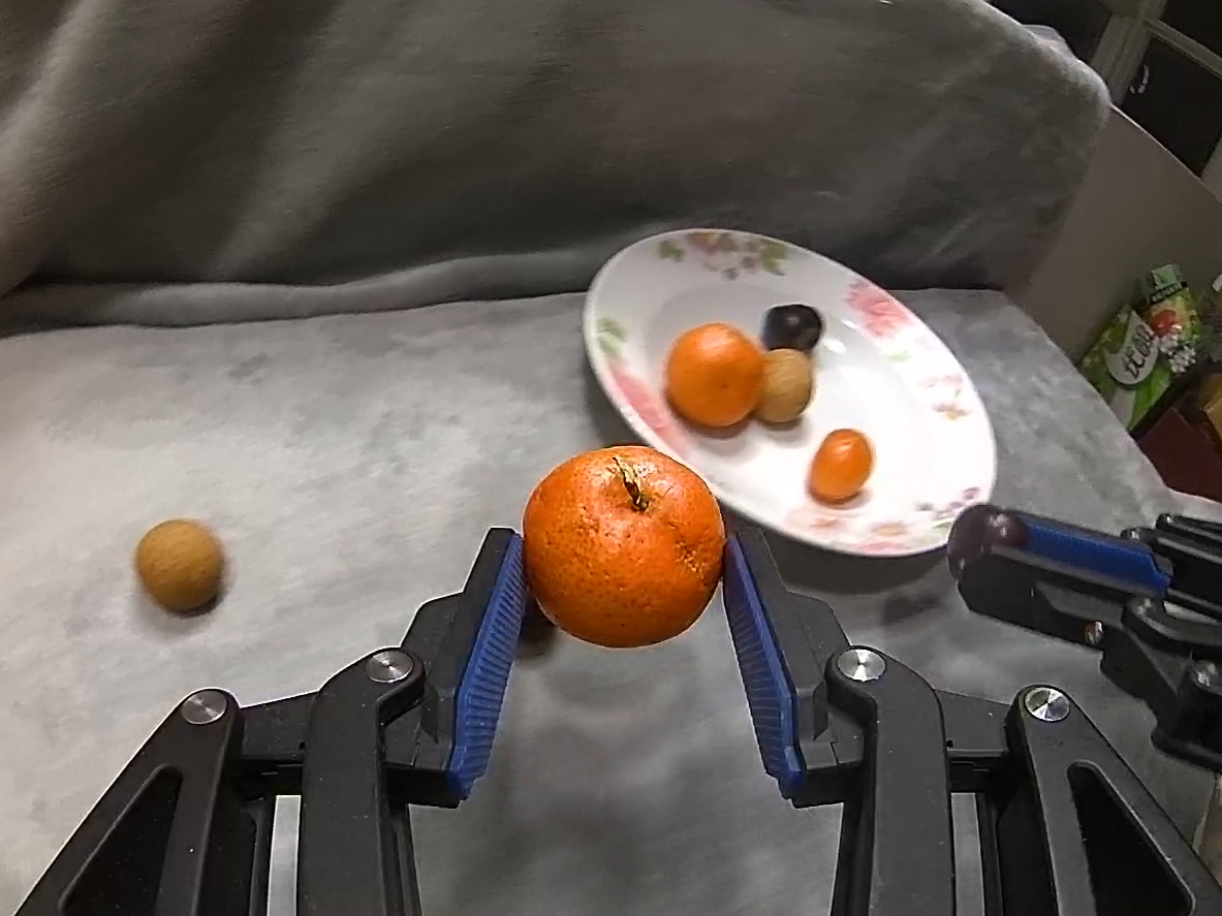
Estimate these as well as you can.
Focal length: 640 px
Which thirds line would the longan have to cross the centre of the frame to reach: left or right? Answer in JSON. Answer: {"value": "right"}
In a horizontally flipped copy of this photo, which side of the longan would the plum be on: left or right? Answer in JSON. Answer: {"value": "left"}
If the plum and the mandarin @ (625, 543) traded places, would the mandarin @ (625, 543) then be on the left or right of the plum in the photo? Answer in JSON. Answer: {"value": "right"}
